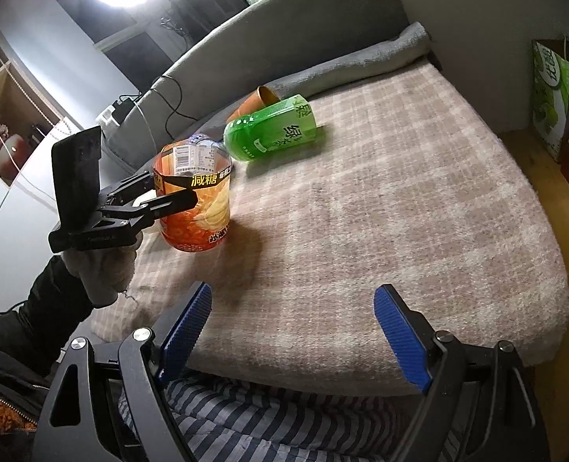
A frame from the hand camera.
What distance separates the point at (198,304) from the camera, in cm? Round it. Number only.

10

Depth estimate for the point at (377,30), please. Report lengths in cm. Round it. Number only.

28

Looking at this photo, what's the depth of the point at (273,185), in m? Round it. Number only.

0.29

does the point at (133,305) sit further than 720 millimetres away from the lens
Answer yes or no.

no

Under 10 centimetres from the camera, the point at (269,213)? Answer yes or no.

no

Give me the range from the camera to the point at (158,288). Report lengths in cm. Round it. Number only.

31

